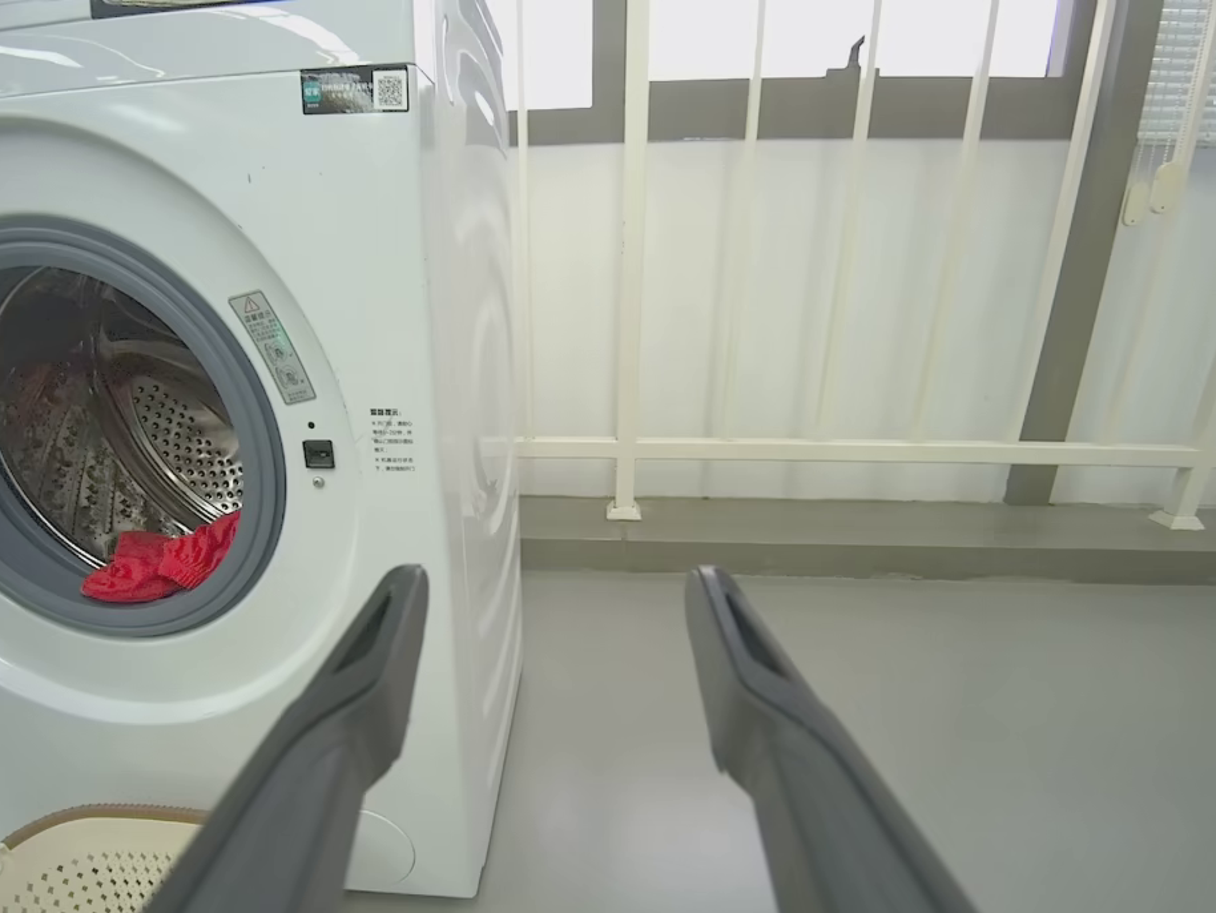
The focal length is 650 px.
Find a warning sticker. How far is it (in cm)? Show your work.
Position in the image: (249, 304)
Endpoints: (245, 294), (304, 401)
Size in the image = sqrt((304 - 245)**2 + (401 - 294)**2) = 122 px
True size ~ 8.3 cm
Depth = focal length * true size / size in the image = 650 * 8.3 / 122 = 44.2 cm
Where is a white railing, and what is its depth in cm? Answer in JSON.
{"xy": [1195, 457], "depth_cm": 120.0}
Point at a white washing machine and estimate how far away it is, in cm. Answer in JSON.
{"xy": [95, 237], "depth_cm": 44.6}
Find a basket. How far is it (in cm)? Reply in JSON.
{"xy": [84, 863], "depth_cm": 57.3}
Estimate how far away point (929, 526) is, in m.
1.265
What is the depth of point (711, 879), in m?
0.634
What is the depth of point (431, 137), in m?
0.410
